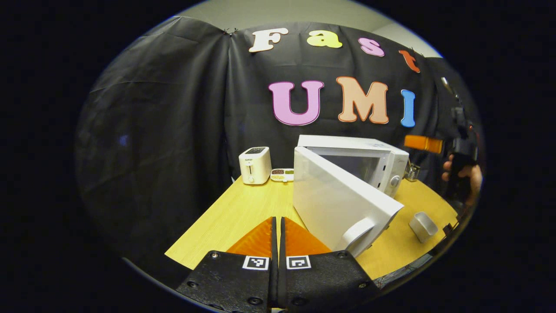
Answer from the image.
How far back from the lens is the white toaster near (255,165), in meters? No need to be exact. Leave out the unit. 0.60
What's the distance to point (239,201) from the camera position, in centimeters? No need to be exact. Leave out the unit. 49
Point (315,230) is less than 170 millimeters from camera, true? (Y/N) N
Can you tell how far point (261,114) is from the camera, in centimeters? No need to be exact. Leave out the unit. 78
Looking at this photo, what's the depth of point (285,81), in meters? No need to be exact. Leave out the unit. 0.69
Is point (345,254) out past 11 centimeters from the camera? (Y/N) N
